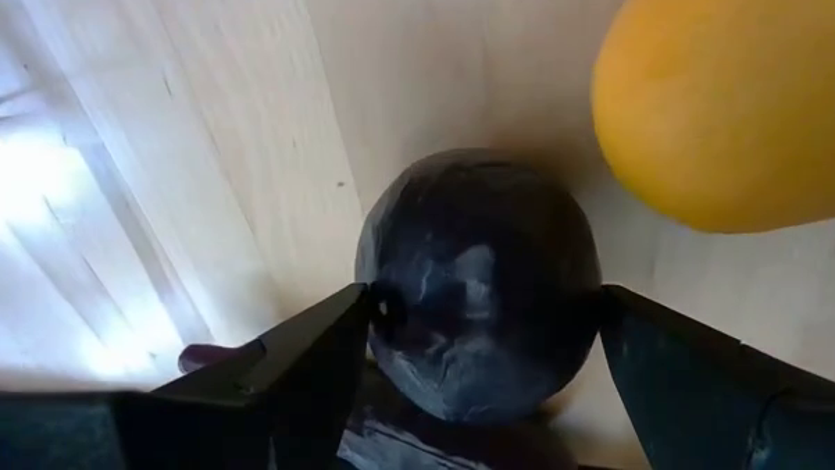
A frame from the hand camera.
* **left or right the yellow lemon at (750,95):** Right.
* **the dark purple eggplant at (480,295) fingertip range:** 22 mm.
